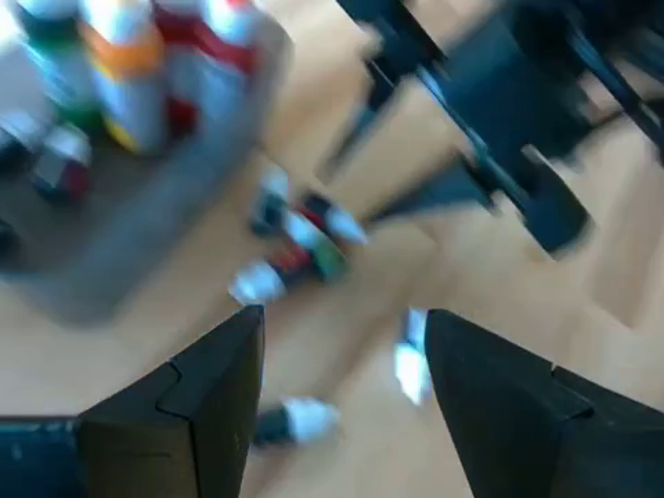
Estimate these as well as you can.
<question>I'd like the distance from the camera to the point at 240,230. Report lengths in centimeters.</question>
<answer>I'd say 27.8 cm.</answer>
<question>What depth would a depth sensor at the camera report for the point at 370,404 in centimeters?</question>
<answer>Close to 24.7 cm.</answer>
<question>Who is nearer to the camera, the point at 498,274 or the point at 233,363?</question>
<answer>the point at 233,363</answer>
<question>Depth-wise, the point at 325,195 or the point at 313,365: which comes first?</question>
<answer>The point at 313,365, by the look of it.</answer>
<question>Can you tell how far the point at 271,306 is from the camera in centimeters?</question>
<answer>Its depth is about 26.0 cm.</answer>
